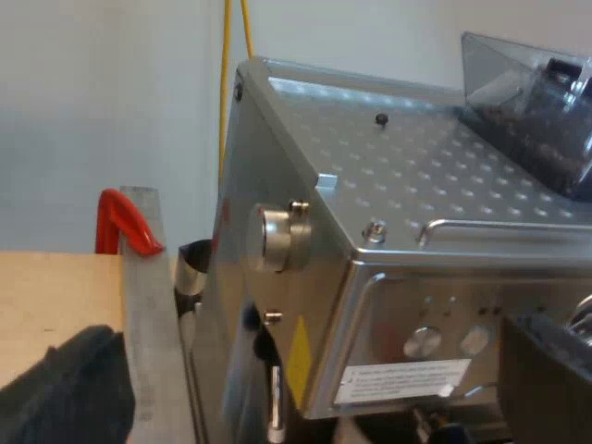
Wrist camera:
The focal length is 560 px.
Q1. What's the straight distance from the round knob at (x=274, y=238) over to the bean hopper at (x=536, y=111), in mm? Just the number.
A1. 196

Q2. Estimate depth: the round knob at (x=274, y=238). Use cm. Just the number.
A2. 29.7

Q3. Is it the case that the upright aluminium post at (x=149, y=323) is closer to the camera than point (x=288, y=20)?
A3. yes

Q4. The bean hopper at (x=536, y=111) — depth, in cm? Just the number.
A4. 36.4

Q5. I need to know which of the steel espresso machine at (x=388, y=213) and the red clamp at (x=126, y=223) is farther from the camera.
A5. red clamp

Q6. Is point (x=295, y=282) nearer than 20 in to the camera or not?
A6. yes

